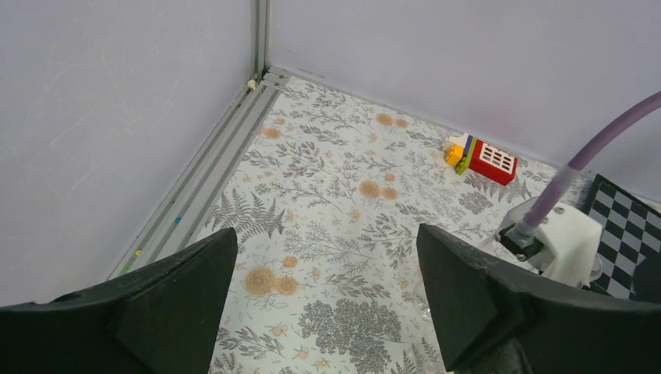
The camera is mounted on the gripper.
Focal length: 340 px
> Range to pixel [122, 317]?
Depth: 6.8 cm.
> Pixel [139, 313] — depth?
The camera is 7.4 cm from pixel [139, 313].
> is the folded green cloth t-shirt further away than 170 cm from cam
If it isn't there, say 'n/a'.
n/a
